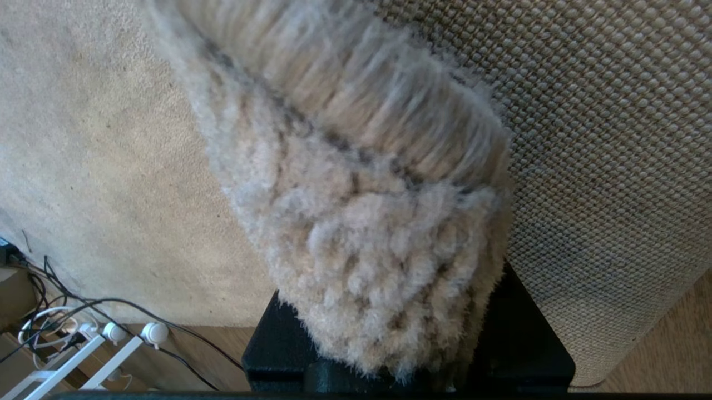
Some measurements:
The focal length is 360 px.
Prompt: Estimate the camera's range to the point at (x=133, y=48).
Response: Its depth is about 35.9 cm.

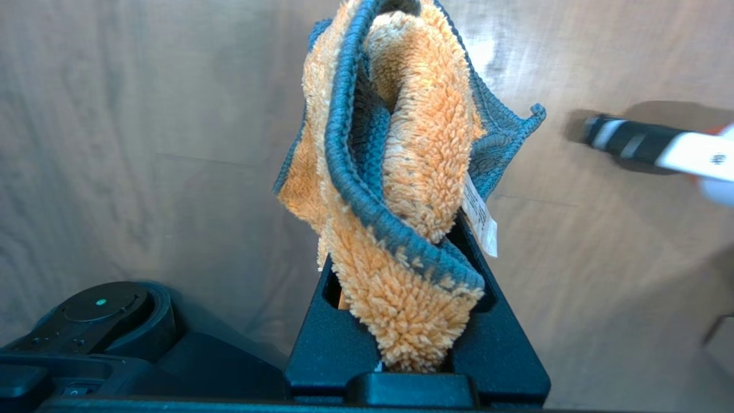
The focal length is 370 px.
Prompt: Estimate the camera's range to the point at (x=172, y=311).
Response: Its depth is about 48.1 cm.

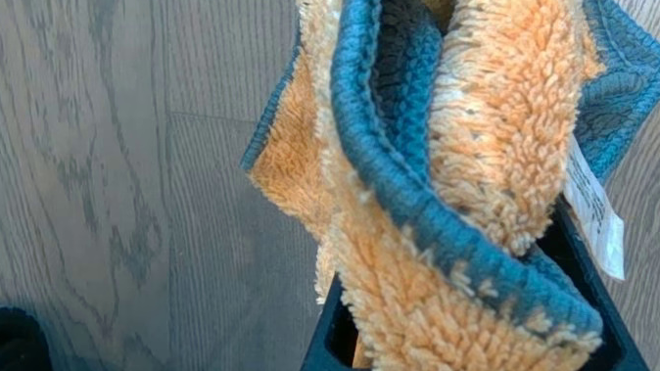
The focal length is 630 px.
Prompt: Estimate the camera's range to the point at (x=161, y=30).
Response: Its depth is about 43.4 cm.

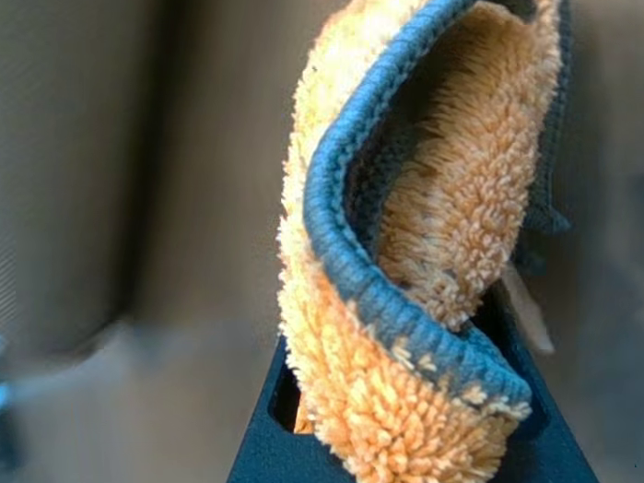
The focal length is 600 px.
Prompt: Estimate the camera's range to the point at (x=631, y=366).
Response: Its depth is about 16.5 cm.

